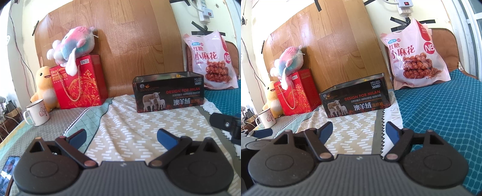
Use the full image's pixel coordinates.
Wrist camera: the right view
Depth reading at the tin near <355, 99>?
The range from the camera to the tin near <355, 99> is 30.8 cm.
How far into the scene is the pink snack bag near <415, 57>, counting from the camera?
The pink snack bag near <415, 57> sits 31.1 cm from the camera.
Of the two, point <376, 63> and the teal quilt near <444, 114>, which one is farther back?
Out of point <376, 63> and the teal quilt near <444, 114>, the one further from the camera is point <376, 63>.
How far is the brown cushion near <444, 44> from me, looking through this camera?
The z-distance from the camera to the brown cushion near <444, 44> is 35.5 cm.
